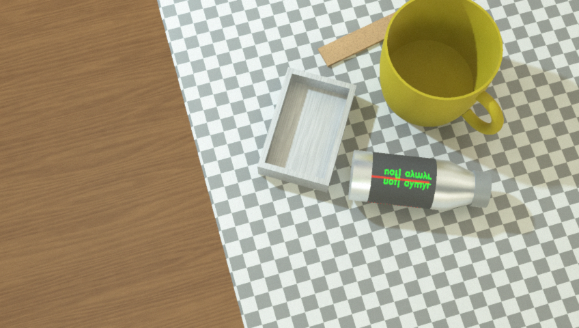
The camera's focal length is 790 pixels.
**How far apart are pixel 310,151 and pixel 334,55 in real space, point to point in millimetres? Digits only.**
94

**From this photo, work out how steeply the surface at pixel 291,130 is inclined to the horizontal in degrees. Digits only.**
0

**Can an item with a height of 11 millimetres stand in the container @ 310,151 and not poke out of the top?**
yes

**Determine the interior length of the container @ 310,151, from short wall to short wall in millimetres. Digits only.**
84

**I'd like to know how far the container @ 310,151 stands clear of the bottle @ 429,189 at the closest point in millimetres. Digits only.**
13

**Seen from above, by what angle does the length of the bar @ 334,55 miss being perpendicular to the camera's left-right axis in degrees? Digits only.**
61

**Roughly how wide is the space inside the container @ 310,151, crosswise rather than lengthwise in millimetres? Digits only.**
52

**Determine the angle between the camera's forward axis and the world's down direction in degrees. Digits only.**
17

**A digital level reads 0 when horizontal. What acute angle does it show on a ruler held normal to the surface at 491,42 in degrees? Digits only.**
1

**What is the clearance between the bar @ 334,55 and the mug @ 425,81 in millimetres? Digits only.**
13

